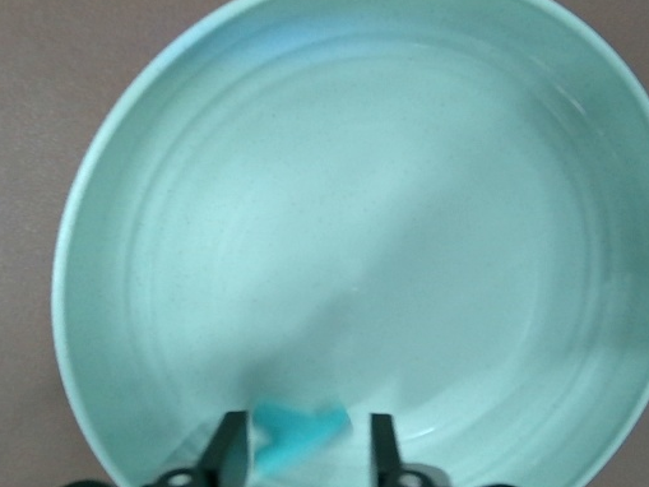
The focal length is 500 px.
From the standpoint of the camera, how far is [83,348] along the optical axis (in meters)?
0.142

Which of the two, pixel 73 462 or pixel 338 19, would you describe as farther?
pixel 73 462

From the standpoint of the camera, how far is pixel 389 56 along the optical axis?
149 millimetres

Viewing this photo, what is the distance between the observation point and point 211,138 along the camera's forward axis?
0.486 ft

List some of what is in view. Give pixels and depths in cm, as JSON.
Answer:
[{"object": "green plate", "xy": [468, 210], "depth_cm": 16.7}]

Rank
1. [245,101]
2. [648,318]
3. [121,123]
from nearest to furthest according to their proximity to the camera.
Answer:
[121,123] < [245,101] < [648,318]

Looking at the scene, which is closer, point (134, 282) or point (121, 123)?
point (121, 123)

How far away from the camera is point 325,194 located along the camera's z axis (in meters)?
0.159

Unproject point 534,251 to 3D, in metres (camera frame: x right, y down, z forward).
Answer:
(0.075, 0.003, 0.173)

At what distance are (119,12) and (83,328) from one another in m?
0.091

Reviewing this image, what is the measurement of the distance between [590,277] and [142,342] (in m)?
0.156

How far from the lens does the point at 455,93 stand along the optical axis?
0.157 m

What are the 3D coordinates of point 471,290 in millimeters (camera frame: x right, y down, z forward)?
(52, 17, 173)

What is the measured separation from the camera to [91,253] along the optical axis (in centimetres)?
13.9

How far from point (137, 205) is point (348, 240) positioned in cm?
6.6

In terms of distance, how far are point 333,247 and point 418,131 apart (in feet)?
0.153

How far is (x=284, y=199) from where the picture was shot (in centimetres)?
15.8

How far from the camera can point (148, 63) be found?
0.150 meters
